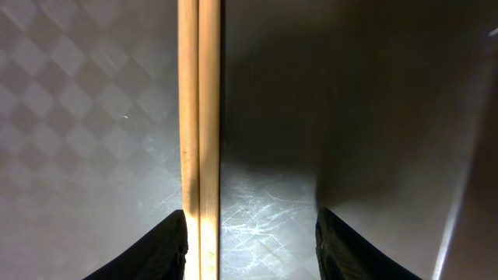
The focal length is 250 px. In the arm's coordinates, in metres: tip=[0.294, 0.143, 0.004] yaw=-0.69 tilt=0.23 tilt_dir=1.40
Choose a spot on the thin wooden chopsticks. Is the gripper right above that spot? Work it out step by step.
Thin wooden chopsticks: pixel (199, 117)
Going straight down, the gripper lands at: (249, 214)
Gap right in the image: about -0.019 m
Gap up in the image: about 0.042 m
Image right, in the arm's axes = (cos(yaw), sin(yaw)) = (cos(-0.69), sin(-0.69)) = (0.771, -0.637)
Image up, in the arm's axes = (-sin(yaw), cos(yaw)) = (0.637, 0.771)
Move = gap right * image right + gap up * image up = -0.019 * (0.771, -0.637) + 0.042 * (0.637, 0.771) = (0.012, 0.044) m
Target = tip + move = (0.294, 0.143) + (0.012, 0.044) = (0.306, 0.187) m
Length of the move = sqrt(0.012^2 + 0.044^2) = 0.046 m
Lined up (within 0.02 m)? 0.046 >= 0.02, so no
